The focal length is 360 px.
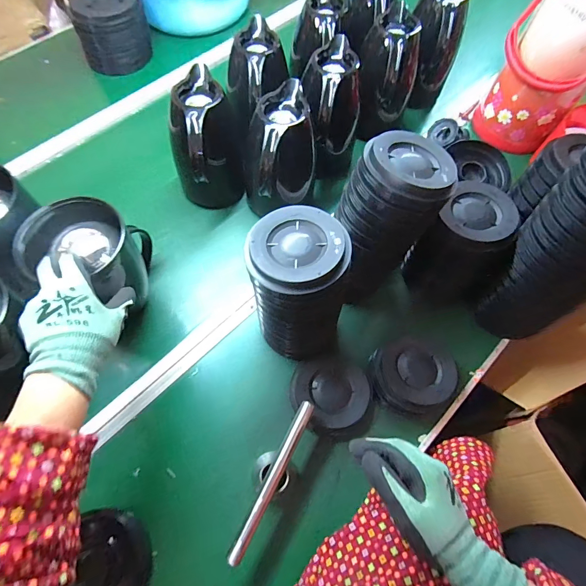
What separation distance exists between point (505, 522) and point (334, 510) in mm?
317

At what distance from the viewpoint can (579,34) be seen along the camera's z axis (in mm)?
601

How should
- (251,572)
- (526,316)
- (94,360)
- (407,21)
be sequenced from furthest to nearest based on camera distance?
(407,21), (526,316), (251,572), (94,360)

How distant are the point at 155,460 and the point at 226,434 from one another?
10.5cm

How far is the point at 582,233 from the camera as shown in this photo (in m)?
0.414

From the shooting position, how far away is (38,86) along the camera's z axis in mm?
828

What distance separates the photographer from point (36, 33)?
1078 millimetres

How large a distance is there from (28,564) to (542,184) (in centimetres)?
71.3

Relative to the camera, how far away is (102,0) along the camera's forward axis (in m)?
0.791

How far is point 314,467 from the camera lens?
51.2 cm

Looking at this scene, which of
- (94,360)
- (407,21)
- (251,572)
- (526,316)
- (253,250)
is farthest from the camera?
(407,21)

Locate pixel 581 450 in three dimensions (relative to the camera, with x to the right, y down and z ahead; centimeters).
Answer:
(65.4, 35.8, 83.4)

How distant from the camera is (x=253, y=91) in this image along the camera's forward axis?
59.6 centimetres

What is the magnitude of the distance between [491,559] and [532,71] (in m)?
0.777

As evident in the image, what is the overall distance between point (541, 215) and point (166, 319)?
1.858 ft

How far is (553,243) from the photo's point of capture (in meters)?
0.445

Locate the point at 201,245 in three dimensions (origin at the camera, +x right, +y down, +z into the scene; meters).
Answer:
(-0.172, -0.088, 0.665)

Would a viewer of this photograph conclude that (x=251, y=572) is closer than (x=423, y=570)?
No

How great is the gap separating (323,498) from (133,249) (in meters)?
0.449

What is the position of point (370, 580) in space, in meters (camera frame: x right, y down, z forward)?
(0.082, 0.309, 0.381)

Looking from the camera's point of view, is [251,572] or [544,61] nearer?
[251,572]

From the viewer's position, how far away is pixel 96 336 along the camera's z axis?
1.151 ft

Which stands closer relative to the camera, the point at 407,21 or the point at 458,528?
the point at 458,528
